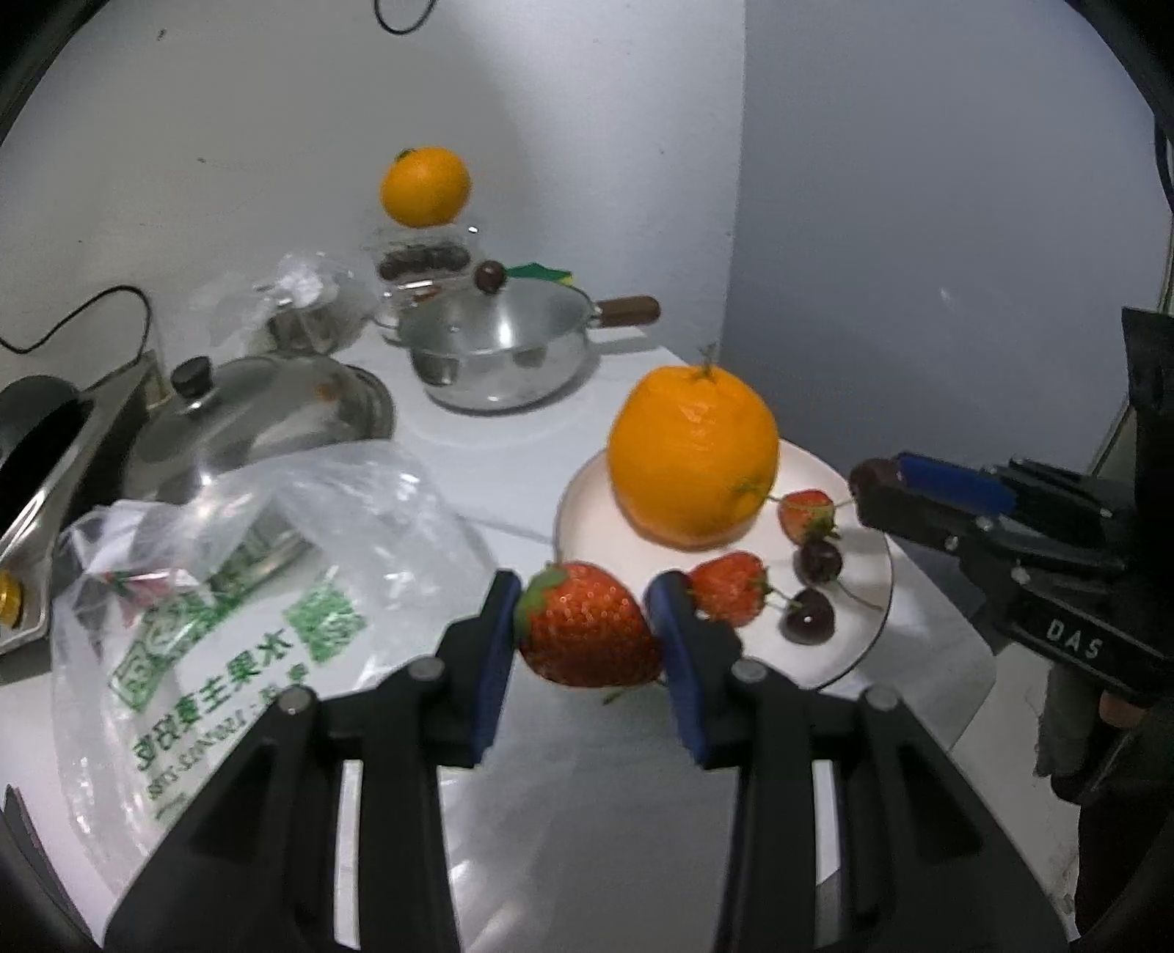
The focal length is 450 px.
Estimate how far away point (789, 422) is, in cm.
51.9
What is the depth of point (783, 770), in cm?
5.2
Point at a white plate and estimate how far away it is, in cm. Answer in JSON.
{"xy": [874, 616], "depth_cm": 18.2}
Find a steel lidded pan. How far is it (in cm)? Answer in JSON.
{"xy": [257, 418], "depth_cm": 26.9}
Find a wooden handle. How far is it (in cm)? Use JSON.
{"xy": [629, 311], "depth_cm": 38.4}
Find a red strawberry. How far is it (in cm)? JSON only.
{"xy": [588, 627], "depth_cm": 9.5}
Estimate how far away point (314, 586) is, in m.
0.22
